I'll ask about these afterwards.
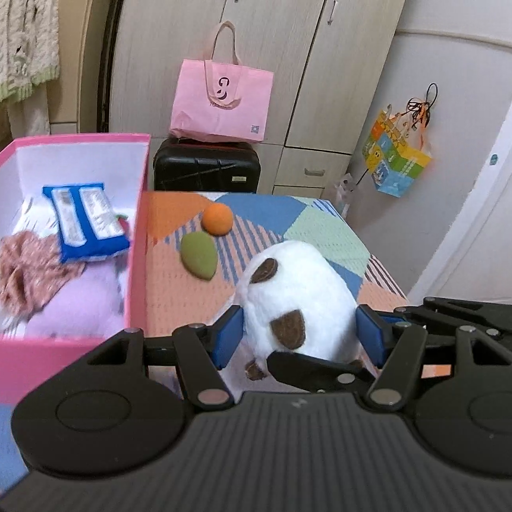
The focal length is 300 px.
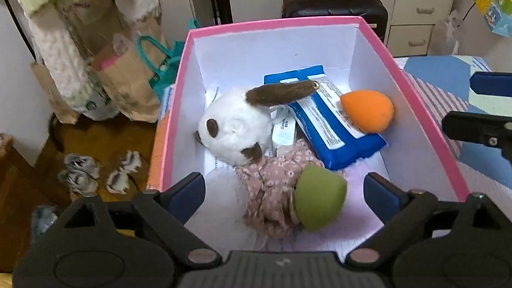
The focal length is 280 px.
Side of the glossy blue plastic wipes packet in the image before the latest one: left.
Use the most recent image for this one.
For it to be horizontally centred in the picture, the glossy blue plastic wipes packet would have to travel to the left.
